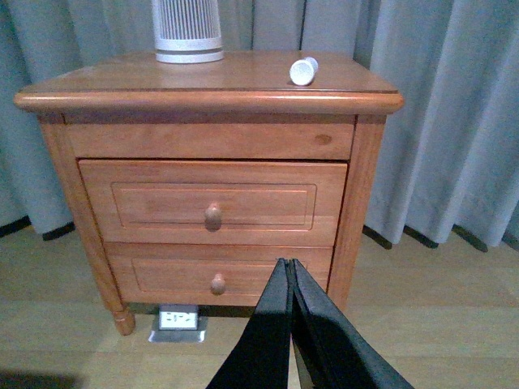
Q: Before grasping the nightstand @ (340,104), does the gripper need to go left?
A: No
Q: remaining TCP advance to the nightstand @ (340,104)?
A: Around 12.8 inches
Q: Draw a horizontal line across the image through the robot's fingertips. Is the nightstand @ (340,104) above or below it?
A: Above
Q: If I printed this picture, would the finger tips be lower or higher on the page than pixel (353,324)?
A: Higher
